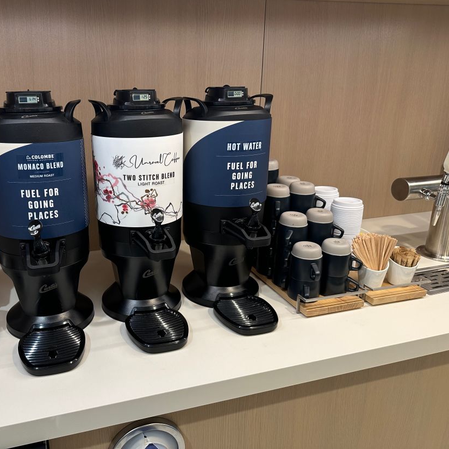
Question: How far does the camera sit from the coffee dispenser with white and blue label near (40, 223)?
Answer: The coffee dispenser with white and blue label near (40, 223) sits about 111.7 centimetres away.

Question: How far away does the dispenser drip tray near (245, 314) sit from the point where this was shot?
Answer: The depth is 124.8 centimetres.

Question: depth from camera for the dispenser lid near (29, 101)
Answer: Depth: 109.9 centimetres.

